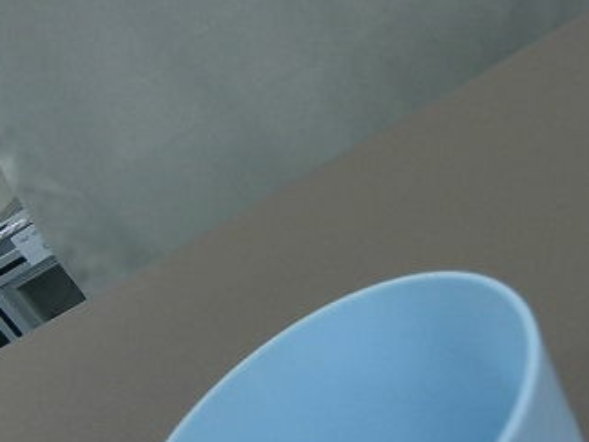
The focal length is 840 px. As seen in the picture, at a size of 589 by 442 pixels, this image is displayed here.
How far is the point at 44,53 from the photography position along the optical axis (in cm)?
110.7

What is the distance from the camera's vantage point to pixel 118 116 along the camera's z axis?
44.57 inches

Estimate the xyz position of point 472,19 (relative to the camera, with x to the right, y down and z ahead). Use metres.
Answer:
(0.233, -0.265, 1.094)

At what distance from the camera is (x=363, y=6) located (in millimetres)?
1088

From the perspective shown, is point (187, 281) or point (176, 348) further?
point (187, 281)

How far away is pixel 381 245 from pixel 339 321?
225 millimetres

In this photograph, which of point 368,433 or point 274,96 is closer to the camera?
point 368,433

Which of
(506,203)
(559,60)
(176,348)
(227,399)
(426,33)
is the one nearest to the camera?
(227,399)

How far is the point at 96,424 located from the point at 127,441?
40 mm

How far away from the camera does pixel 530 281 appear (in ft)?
0.98

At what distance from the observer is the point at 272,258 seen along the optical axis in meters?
0.47

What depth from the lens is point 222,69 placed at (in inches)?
43.78

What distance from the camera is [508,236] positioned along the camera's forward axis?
0.34 meters

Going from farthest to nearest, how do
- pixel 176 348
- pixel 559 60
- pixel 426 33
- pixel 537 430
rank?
1. pixel 426 33
2. pixel 559 60
3. pixel 176 348
4. pixel 537 430

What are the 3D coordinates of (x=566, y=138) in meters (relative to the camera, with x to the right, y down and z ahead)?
(0.128, -0.039, 0.389)

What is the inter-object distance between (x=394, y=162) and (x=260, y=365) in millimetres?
327

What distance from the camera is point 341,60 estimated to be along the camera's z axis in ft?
3.65

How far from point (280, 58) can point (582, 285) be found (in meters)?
0.87

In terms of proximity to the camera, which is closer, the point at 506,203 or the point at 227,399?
the point at 227,399

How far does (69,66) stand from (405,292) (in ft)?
3.33

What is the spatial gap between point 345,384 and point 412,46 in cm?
97.4

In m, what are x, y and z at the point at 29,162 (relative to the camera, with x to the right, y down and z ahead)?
(-0.352, -0.078, 1.157)

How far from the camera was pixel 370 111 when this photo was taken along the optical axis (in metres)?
1.13
